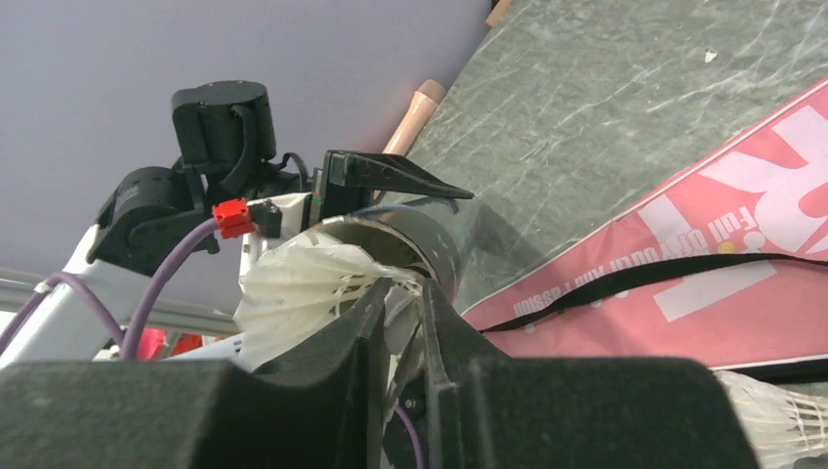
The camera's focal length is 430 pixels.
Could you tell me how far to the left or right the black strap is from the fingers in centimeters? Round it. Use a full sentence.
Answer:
Centering the tool tip on the black strap calls for a sideways translation of 20 centimeters to the right.
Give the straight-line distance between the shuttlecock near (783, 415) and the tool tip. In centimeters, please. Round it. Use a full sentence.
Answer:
The gap between the jaw tips and the shuttlecock near (783, 415) is about 27 centimeters.
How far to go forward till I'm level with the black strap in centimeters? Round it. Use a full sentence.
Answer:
Only counting the approach direction, the black strap is forward of the fingertip plane by 13 centimeters.
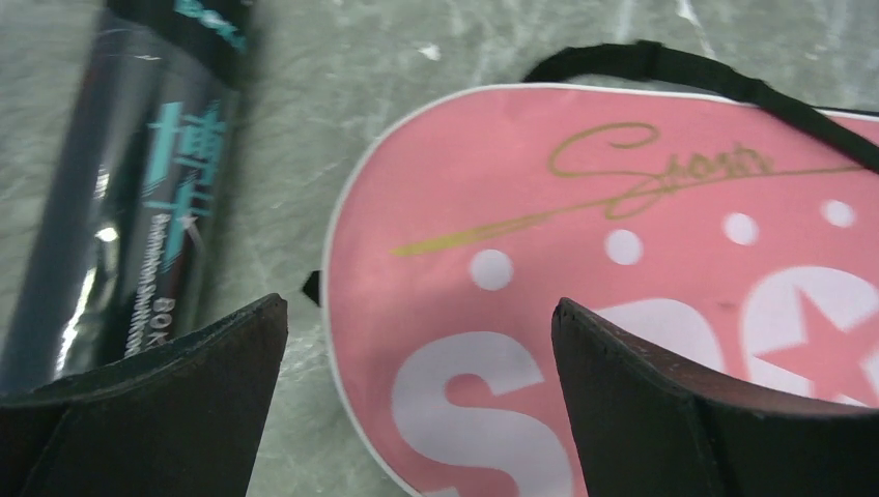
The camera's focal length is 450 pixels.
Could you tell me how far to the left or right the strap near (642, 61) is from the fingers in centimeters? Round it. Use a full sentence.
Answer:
Centering the tool tip on the strap near (642, 61) calls for a sideways translation of 13 centimeters to the right.
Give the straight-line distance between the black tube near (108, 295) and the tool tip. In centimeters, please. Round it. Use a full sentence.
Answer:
The gap between the jaw tips and the black tube is about 14 centimeters.
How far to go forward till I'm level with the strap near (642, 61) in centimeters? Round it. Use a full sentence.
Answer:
Only counting the approach direction, the strap near (642, 61) is forward of the fingertip plane by 18 centimeters.
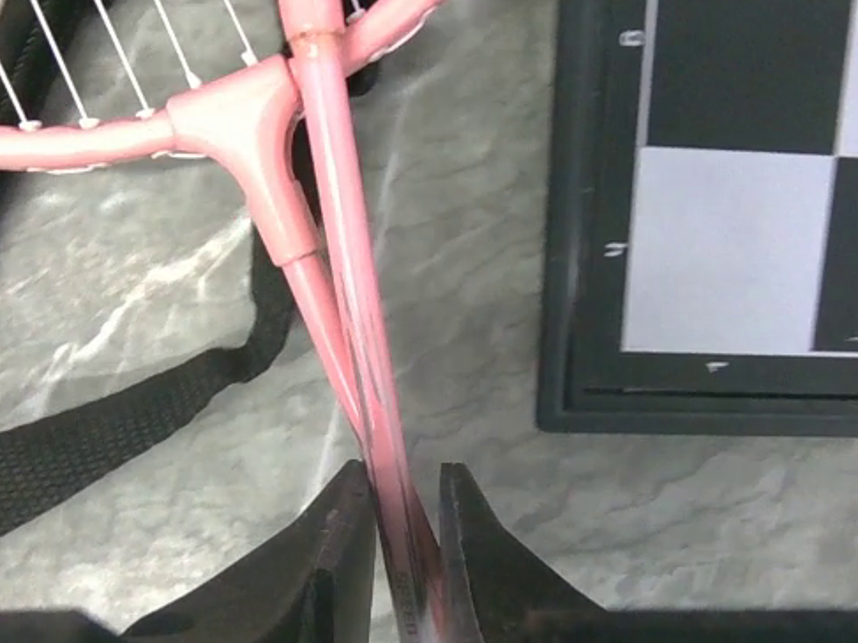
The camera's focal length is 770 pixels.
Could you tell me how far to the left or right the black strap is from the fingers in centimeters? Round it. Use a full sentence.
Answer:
Centering the tool tip on the black strap calls for a sideways translation of 8 centimeters to the left.
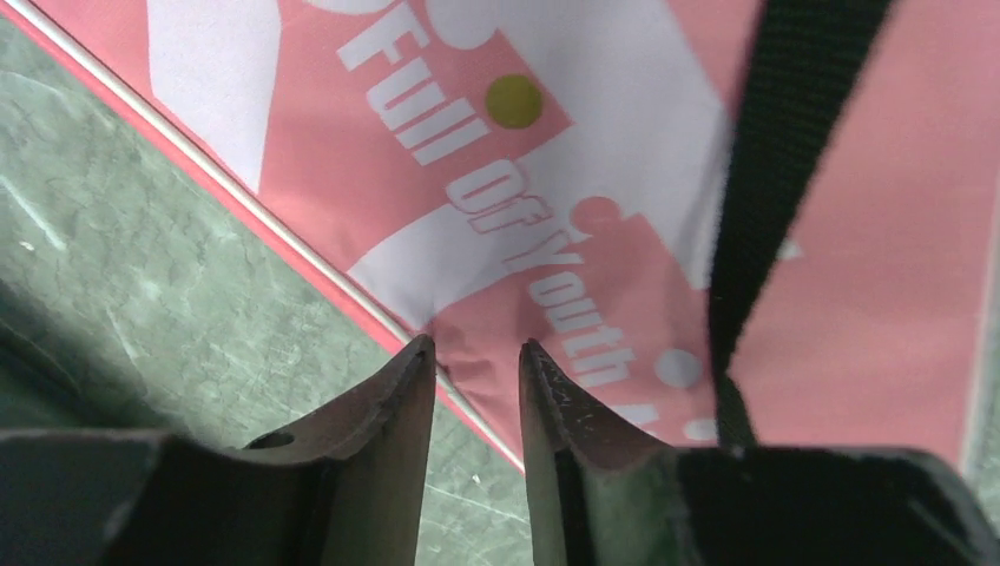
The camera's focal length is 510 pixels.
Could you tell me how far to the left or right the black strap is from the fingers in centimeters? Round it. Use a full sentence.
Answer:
Centering the tool tip on the black strap calls for a sideways translation of 7 centimeters to the right.
